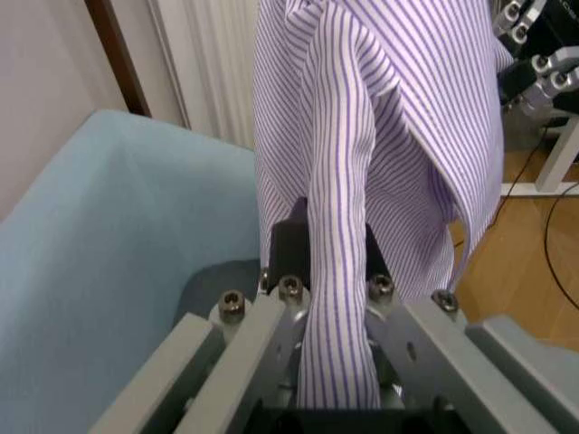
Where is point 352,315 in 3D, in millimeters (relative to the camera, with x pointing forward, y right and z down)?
(97, 21, 24)

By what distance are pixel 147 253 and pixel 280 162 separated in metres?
0.60

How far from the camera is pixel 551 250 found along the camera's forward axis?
114.7 cm

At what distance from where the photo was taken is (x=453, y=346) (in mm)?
74

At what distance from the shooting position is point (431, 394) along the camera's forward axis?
0.259 feet

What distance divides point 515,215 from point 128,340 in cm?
150.3

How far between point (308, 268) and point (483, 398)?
0.208 ft

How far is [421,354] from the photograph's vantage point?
8.2 centimetres

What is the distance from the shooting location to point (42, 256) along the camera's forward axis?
45.5cm

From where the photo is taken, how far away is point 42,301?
0.44 meters

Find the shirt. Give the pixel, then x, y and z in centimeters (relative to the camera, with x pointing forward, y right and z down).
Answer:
(363, 108), at (11.1, 2.9, -3.1)

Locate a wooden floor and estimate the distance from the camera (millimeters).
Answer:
[534, 244], 1186 millimeters

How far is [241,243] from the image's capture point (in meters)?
0.75

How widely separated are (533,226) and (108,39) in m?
1.57

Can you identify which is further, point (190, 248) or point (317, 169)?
point (190, 248)

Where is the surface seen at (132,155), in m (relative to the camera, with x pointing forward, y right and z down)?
(0.615, -0.326, -0.099)

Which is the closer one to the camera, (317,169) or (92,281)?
(317,169)

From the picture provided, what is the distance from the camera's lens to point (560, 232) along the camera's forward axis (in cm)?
117.3

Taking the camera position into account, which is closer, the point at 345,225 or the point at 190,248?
the point at 345,225
